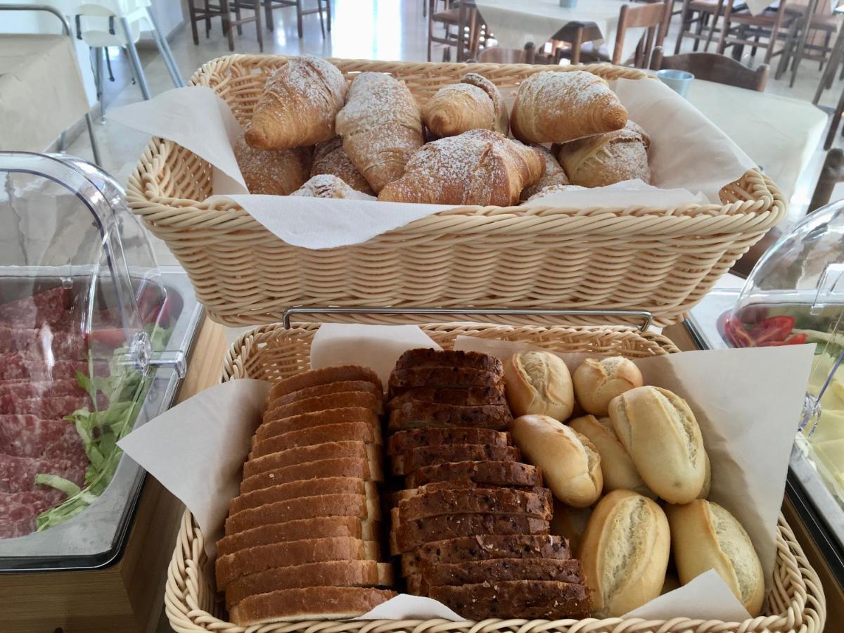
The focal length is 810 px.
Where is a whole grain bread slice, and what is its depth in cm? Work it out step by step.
Position in the image: (308, 603)
Edge pixels: (228, 612), (394, 595)
Size in pixels = √((394 − 228)² + (612 − 595)²) = 167 px
Actual size ≈ 9.0 cm
Depth = focal length × actual size ÷ size in pixels = 810 × 9.0 ÷ 167 = 43.7 cm
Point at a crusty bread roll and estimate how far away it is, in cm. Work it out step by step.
Position in the image: (624, 553)
Edge pixels: (615, 615), (634, 492)
Size in pixels = √((634 − 615)² + (615 − 492)²) = 124 px
Actual size ≈ 7.3 cm
Depth = focal length × actual size ÷ size in pixels = 810 × 7.3 ÷ 124 = 47.7 cm
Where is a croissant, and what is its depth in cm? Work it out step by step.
Position in the image: (468, 170)
Edge pixels: (381, 190), (544, 160)
Size in pixels = √((544 − 381)² + (190 − 160)²) = 166 px
Actual size ≈ 10.8 cm
Depth = focal length × actual size ÷ size in pixels = 810 × 10.8 ÷ 166 = 52.7 cm
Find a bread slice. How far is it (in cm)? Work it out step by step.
Position in the image: (485, 549)
Edge pixels: (402, 556), (568, 544)
Size in pixels = √((568 − 402)² + (556 − 544)²) = 166 px
Actual size ≈ 9.5 cm
Depth = focal length × actual size ÷ size in pixels = 810 × 9.5 ÷ 166 = 46.4 cm
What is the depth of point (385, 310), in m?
0.503
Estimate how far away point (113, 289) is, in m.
0.591
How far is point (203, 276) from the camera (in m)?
0.478
